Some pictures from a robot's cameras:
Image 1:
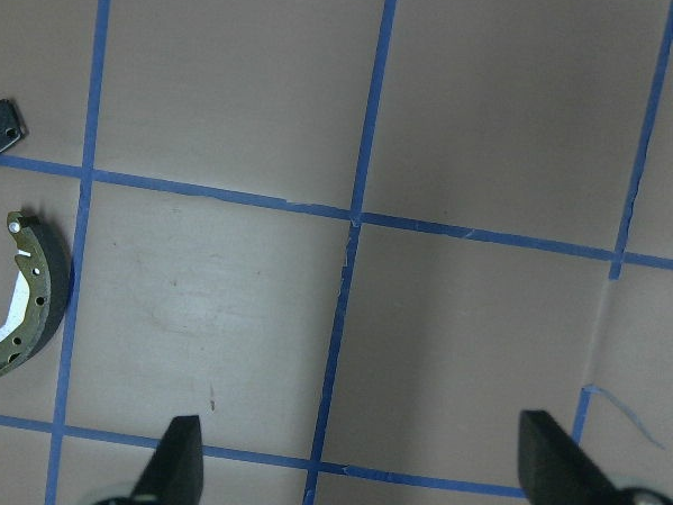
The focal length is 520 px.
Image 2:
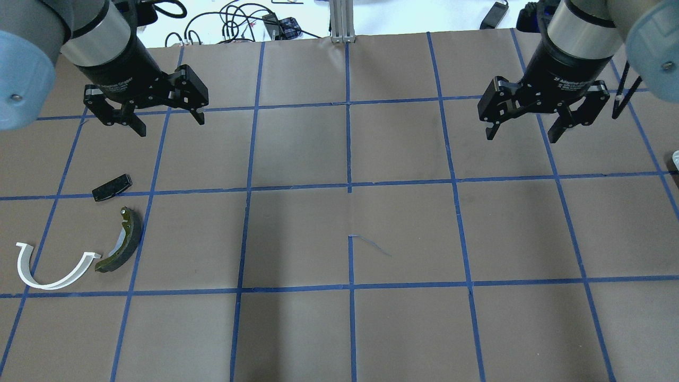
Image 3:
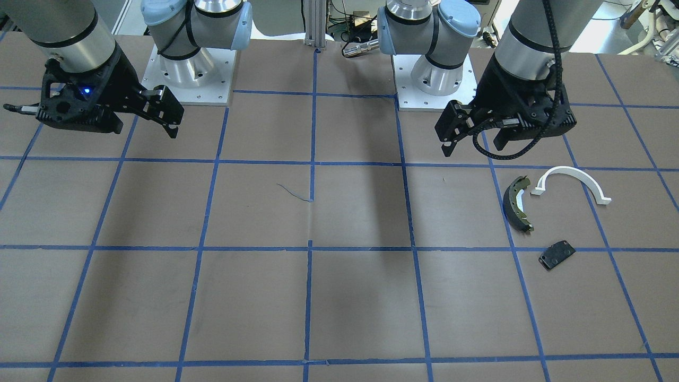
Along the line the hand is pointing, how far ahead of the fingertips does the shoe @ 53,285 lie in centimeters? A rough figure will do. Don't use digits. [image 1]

twenty-eight centimetres

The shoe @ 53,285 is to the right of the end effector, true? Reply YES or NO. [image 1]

NO

